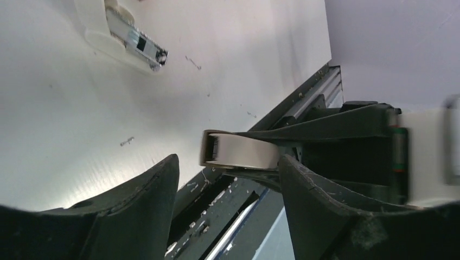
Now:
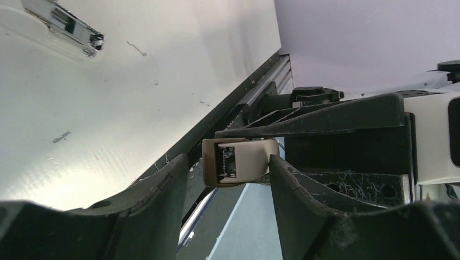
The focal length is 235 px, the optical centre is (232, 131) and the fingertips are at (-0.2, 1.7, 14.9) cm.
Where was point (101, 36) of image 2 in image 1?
[165, 52]
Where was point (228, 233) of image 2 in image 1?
[267, 246]
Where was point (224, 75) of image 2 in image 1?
[271, 87]
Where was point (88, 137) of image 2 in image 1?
[148, 142]
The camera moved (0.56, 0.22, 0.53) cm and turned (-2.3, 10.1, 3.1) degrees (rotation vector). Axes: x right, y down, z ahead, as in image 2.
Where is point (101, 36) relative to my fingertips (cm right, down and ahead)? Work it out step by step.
In image 1: (165, 52)
Lens distortion: small, but the parallax is too slight for a reliable depth
Depth ≈ 17.3 cm
Right of the camera = (x - centre x) * depth / focal length = (101 - 232) * 17.3 / 235 = -9.6 cm
Down from the camera = (y - centre y) * depth / focal length = (36 - 131) * 17.3 / 235 = -7.0 cm
Offset = (right, down, depth) - fingertips = (-9.6, -7.0, 17.3) - (-0.2, 1.7, 14.9) = (-9.4, -8.7, 2.4) cm
Would closing now pinch that exact spot? no
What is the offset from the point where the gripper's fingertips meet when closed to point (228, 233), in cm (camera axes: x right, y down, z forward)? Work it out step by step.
In image 1: (267, 246)
Lens distortion: small
Without the rotation = (267, 246) rotated by (2.3, -10.1, -3.1) degrees = (231, 232)
Parallax in x = 231 - 228 = 3 px, too small to triangulate
Depth ≈ 36.3 cm
Right of the camera = (x - centre x) * depth / focal length = (228 - 232) * 36.3 / 235 = -0.6 cm
Down from the camera = (y - centre y) * depth / focal length = (233 - 131) * 36.3 / 235 = 15.8 cm
Offset = (right, down, depth) - fingertips = (-0.6, 15.8, 36.3) - (-0.2, 1.7, 14.9) = (-0.4, 14.1, 21.4) cm
Would closing now pinch that exact spot? no
